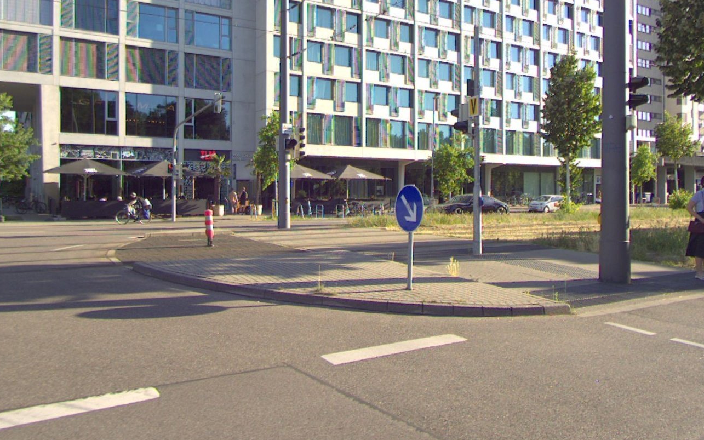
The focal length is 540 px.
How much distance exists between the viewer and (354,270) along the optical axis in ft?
26.3

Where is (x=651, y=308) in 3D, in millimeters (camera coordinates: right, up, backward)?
(3663, -1031, -7063)

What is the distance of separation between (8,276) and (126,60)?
1298 inches

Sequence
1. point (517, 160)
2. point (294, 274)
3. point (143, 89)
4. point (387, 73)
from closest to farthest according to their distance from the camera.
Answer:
point (294, 274) < point (143, 89) < point (387, 73) < point (517, 160)

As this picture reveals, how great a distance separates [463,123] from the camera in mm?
11116

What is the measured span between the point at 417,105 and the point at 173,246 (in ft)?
132

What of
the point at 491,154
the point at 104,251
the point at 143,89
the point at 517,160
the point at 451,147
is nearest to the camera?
the point at 104,251

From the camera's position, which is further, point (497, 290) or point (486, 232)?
point (486, 232)

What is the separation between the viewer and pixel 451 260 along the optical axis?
1005 centimetres

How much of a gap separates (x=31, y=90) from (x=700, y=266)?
135 feet

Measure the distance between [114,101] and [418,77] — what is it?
26.5m

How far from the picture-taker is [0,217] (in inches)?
1090

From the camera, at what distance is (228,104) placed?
40.9 m

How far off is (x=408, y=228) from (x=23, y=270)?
19.6 feet

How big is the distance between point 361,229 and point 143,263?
30.0ft

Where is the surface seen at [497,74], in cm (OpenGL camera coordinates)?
(1457, 1408, -5498)

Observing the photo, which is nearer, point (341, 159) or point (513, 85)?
point (341, 159)

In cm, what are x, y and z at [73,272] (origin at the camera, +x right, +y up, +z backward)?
(-428, -78, -800)

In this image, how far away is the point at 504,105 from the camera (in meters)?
55.9

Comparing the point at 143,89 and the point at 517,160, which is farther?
the point at 517,160

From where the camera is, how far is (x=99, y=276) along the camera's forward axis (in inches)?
305

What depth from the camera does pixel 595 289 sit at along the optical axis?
804cm

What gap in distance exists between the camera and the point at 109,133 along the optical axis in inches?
1411
